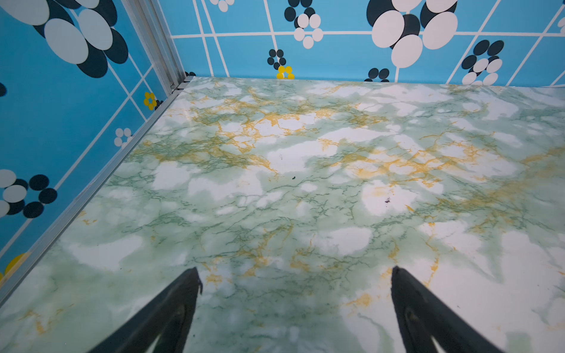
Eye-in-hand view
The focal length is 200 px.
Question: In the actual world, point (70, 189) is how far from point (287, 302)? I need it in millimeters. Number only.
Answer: 300

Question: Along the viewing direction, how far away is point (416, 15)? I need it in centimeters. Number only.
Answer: 32.2

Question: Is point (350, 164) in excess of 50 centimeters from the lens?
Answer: No

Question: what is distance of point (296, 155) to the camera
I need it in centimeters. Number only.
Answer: 25.8

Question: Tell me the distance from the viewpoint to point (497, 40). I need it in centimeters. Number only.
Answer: 33.2

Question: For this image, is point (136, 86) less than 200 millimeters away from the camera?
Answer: No

